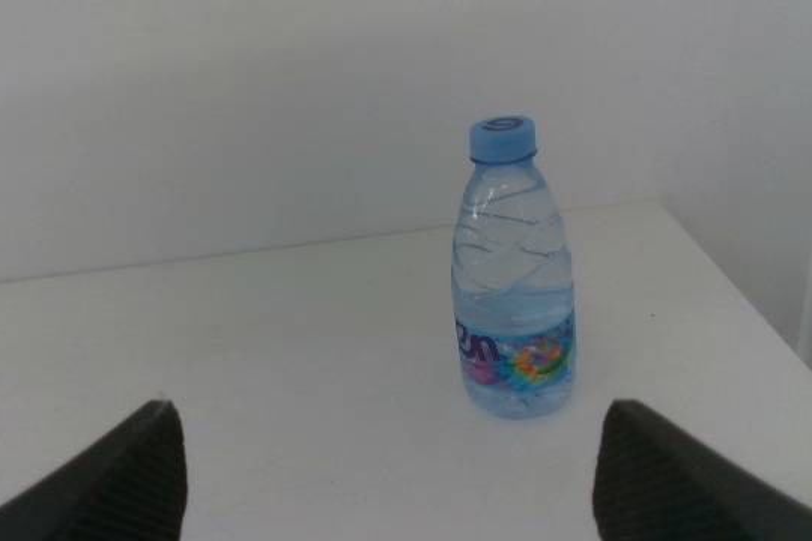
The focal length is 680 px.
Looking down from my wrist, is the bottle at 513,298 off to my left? no
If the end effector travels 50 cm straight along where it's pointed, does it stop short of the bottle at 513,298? no
